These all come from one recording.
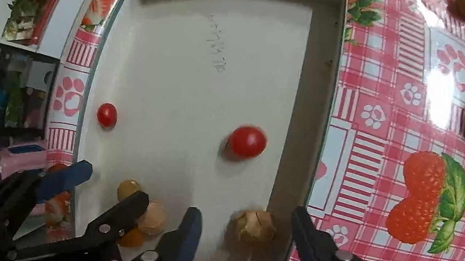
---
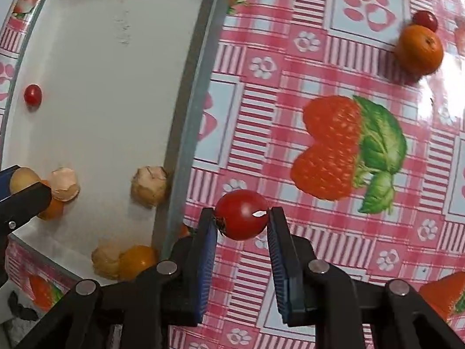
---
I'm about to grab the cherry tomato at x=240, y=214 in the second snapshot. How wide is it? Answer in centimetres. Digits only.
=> 2.4
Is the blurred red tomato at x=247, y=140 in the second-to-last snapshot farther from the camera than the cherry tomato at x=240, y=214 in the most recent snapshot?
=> yes
